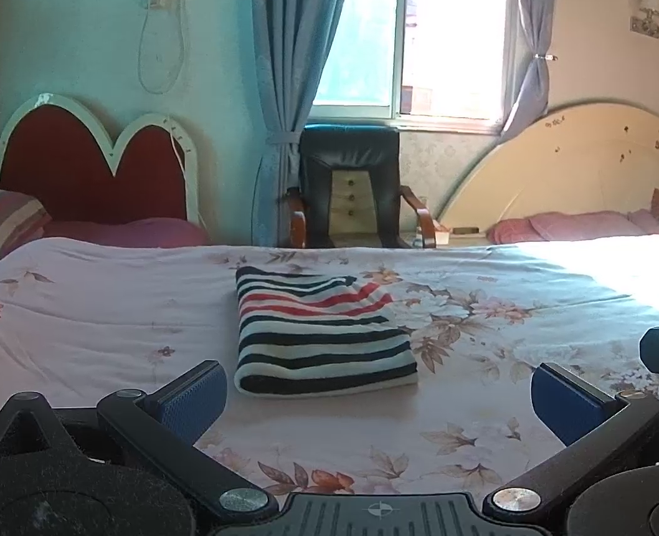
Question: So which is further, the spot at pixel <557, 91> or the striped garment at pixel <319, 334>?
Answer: spot at pixel <557, 91>

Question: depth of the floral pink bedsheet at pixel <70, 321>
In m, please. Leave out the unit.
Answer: 0.64

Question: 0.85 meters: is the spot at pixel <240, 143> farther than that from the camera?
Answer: yes

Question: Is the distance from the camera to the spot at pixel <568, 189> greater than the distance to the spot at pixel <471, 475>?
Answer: yes

